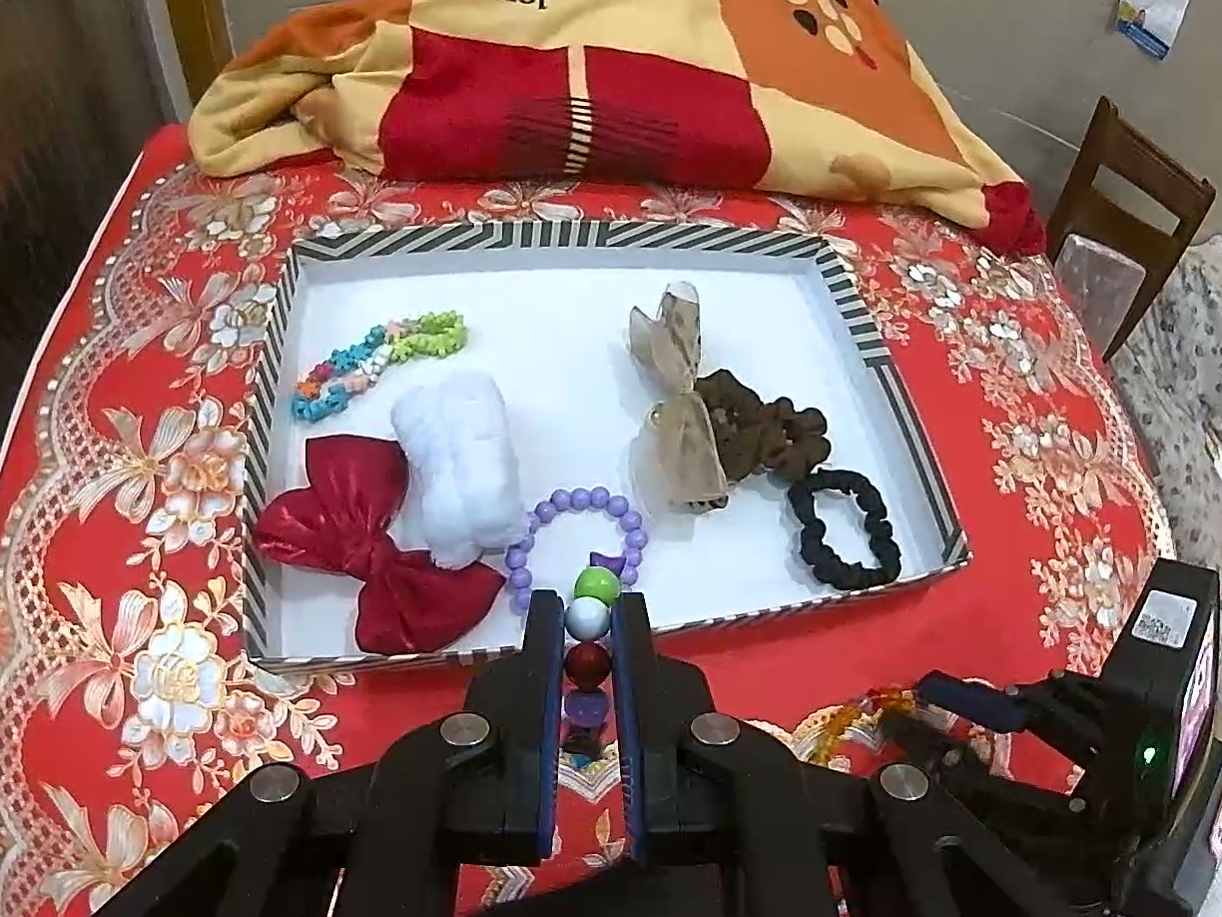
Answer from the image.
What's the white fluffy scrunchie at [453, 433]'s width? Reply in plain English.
A grasp on the white fluffy scrunchie at [453, 433] requires a jaw opening of about 4.1 centimeters.
